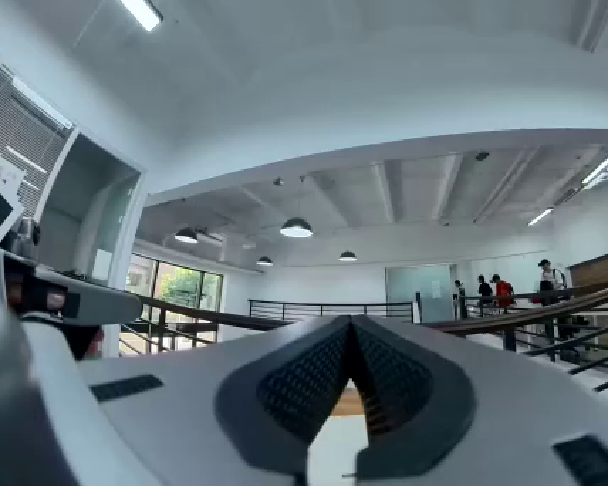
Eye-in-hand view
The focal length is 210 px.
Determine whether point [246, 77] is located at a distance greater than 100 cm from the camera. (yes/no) Yes.
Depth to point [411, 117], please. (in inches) Its depth is about 50.2 in.
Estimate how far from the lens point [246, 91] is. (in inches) Close to 90.0 in.
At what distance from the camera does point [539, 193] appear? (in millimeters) 3549 mm.
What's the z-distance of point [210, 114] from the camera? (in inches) Roughly 97.4 in.
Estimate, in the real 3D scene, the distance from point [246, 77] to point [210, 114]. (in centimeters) ~68.7 cm
